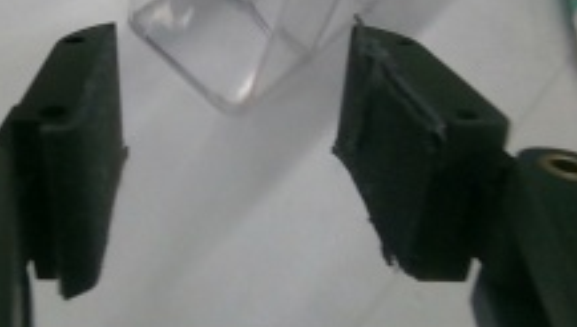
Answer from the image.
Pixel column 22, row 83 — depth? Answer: 7.2in
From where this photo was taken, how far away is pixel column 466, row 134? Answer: 3.4in
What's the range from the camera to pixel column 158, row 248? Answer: 6.6in
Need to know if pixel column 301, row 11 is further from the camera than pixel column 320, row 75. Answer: nope
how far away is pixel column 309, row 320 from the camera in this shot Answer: 6.7in
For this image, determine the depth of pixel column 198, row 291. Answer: 6.5in
